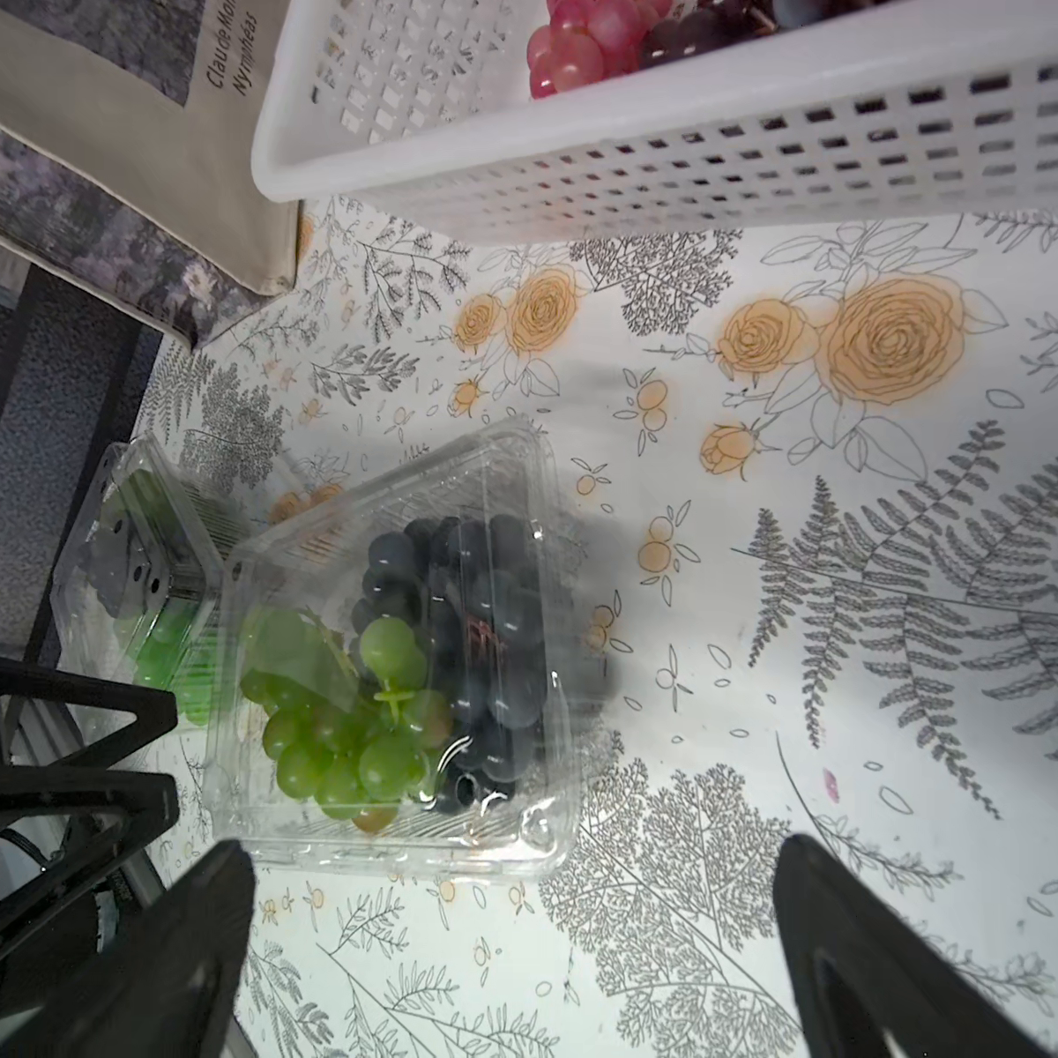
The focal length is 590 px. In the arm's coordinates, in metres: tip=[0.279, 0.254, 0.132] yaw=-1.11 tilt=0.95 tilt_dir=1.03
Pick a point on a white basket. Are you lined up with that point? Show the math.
White basket: at (912, 108)
Spot straight below the gripper: (741, 801)
Gap right in the picture: about 0.074 m
Gap up in the picture: about 0.142 m
Picture right, in the arm's axes = (cos(yaw), sin(yaw)) = (cos(-1.11), sin(-1.11)) = (0.445, -0.896)
Picture up, in the arm's axes = (-sin(yaw), cos(yaw)) = (0.896, 0.445)
Move = gap right * picture right + gap up * picture up = 0.074 * (0.445, -0.896) + 0.142 * (0.896, 0.445) = (0.160, -0.003) m
Goal = tip + move = (0.279, 0.254) + (0.160, -0.003) = (0.439, 0.251) m
Distance to move = sqrt(0.160^2 + (-0.003)^2) = 0.160 m
Lined up (within 0.02 m)? 0.160 >= 0.02, so no
